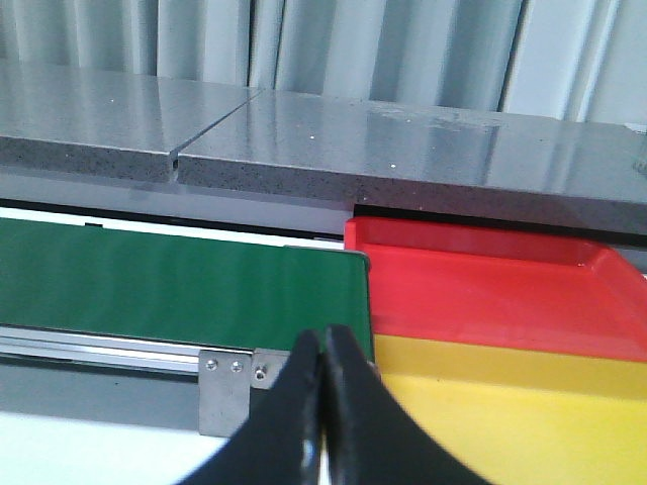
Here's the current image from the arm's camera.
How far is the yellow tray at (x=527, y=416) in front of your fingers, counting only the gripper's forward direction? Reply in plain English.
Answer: Projected onto the approach axis, the distance from the fingertips to the yellow tray at (x=527, y=416) comes to 0.203 metres.
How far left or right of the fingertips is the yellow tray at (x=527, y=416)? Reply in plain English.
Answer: The horizontal offset in the image from the tool tip to the yellow tray at (x=527, y=416) is 0.148 metres to the right.
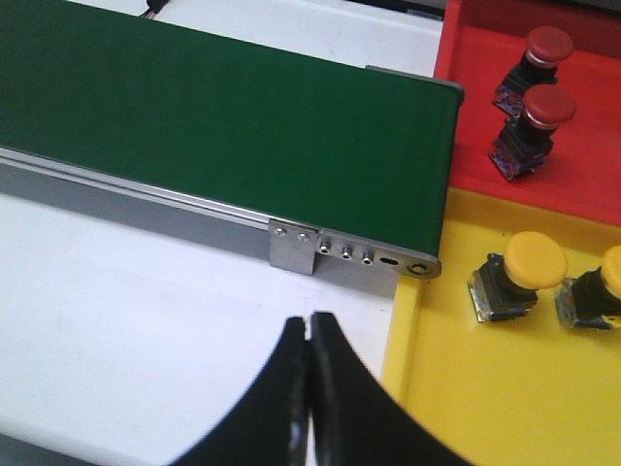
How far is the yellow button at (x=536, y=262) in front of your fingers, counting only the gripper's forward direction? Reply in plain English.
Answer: Projected onto the approach axis, the distance from the fingertips to the yellow button at (x=536, y=262) comes to 0.163 metres.
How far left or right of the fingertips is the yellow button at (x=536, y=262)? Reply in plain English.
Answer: The horizontal offset in the image from the tool tip to the yellow button at (x=536, y=262) is 0.132 metres to the right.
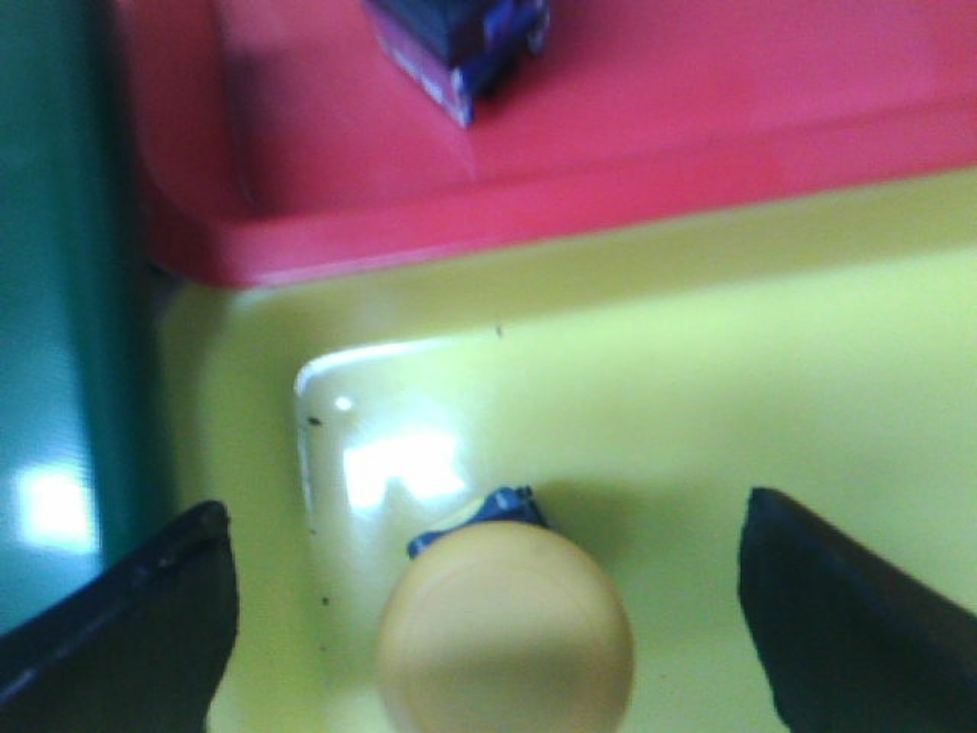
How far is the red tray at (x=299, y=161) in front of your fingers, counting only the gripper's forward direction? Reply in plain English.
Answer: Projected onto the approach axis, the distance from the fingertips to the red tray at (x=299, y=161) comes to 0.102 metres.
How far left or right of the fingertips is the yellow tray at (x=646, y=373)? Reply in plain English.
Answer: The horizontal offset in the image from the tool tip to the yellow tray at (x=646, y=373) is 0.037 metres to the right.
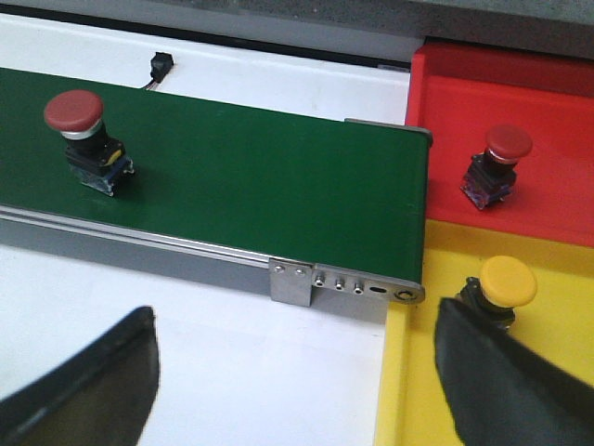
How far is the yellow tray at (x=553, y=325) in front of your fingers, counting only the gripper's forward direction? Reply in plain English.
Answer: Projected onto the approach axis, the distance from the fingertips to the yellow tray at (x=553, y=325) comes to 0.220 metres.
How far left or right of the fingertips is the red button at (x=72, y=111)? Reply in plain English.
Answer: The horizontal offset in the image from the tool tip to the red button at (x=72, y=111) is 0.154 metres to the left.
